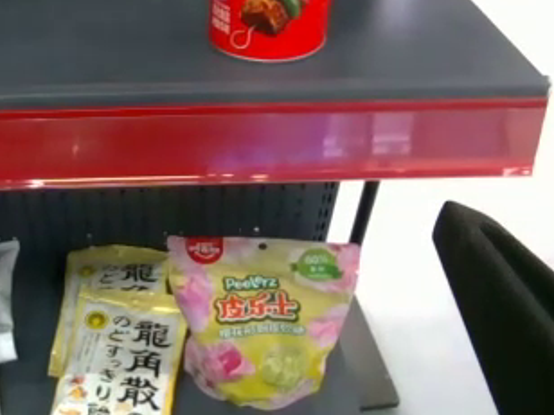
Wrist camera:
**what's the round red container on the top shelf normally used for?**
It looks like a food can or tub, normally used to hold packaged food.

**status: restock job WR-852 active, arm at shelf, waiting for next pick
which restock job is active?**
WR-852

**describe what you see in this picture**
A dark shelf unit with a red front edge holds part of a red container on top and several snack or candy pouches below, with a black gripper finger at the right.

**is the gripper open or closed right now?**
Can't tell, only one dark finger shows

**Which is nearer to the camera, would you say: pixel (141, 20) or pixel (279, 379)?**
pixel (141, 20)

